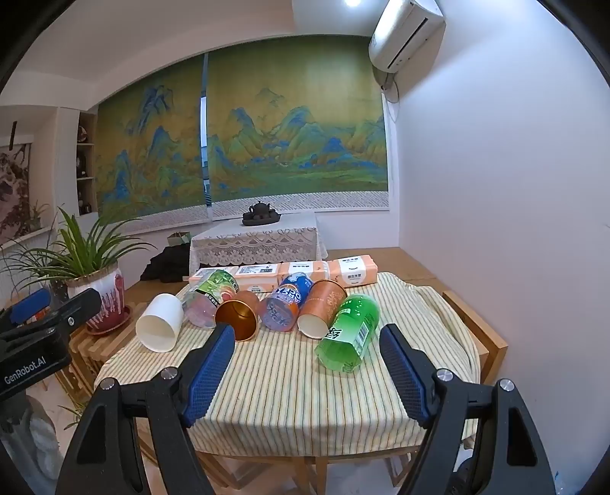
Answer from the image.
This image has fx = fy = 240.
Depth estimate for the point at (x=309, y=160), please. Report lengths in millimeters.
Depth: 1721 mm.
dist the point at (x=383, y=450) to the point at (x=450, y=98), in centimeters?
My estimate is 138.0 cm.
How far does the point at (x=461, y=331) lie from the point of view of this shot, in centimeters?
Roughly 34.0 cm from the viewpoint.
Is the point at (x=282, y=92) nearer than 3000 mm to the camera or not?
yes
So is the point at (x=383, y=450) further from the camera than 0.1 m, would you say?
yes
